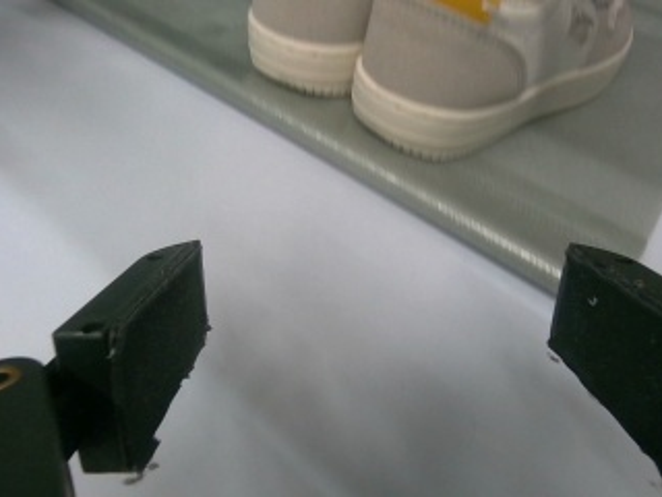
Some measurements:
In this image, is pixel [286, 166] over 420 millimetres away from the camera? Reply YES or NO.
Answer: NO.
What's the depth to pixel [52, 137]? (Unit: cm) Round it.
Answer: Roughly 17 centimetres.
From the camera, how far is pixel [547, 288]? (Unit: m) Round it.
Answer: Roughly 0.14 metres.
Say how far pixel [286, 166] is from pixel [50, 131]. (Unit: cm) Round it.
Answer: Roughly 9 centimetres.
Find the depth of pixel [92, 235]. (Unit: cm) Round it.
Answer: Roughly 15 centimetres.
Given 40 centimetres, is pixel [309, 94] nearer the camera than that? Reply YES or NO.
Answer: YES.
